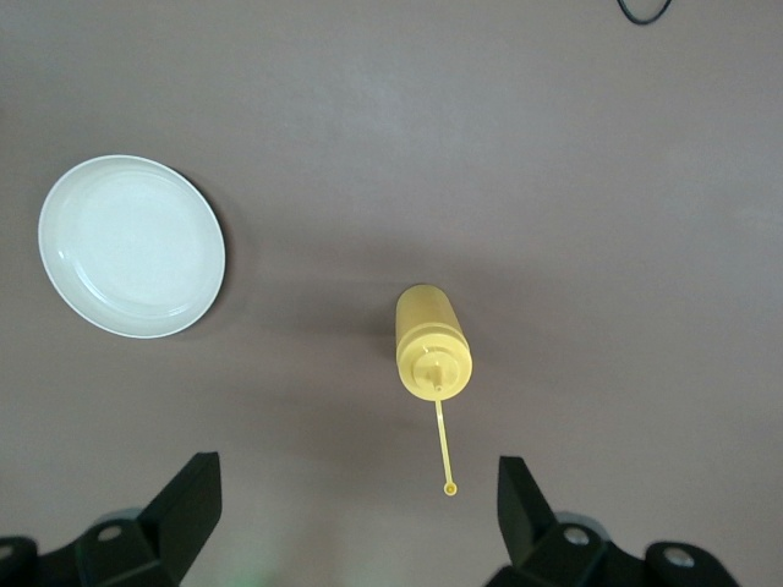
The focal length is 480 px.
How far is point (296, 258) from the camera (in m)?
0.532
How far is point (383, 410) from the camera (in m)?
0.581
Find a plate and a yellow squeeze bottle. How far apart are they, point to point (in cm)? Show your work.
Plate: pixel (131, 245), depth ≈ 52.3 cm
Yellow squeeze bottle: pixel (433, 351), depth ≈ 38.1 cm
Gap in the image plane ≈ 33.9 cm
Depth gap = 52.3 - 38.1 = 14.2 cm
Straight-line distance = sqrt(gap in the image plane^2 + depth gap^2) = sqrt(33.9^2 + 14.2^2) = 36.8 cm
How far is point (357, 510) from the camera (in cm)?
61.8
